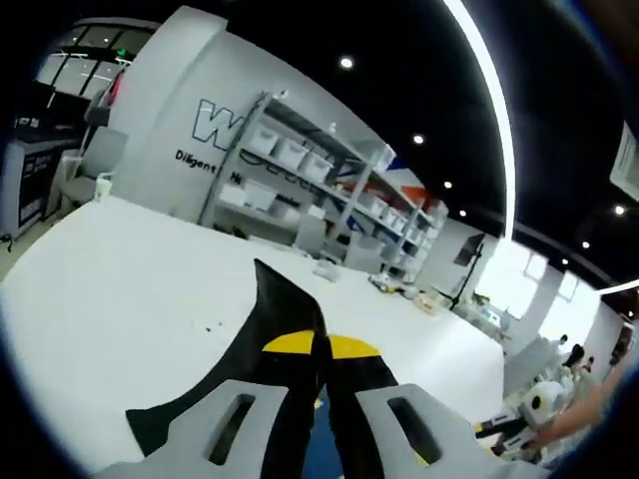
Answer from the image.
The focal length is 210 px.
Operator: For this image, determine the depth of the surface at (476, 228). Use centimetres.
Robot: 460.1 centimetres
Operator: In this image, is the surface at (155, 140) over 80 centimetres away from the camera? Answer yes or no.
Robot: yes
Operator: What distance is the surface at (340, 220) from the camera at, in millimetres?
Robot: 2597 millimetres
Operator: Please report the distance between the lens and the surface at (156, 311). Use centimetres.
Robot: 27.9 centimetres
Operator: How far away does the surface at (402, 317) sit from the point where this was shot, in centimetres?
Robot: 91.7 centimetres
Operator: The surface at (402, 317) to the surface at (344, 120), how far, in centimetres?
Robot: 292.2 centimetres
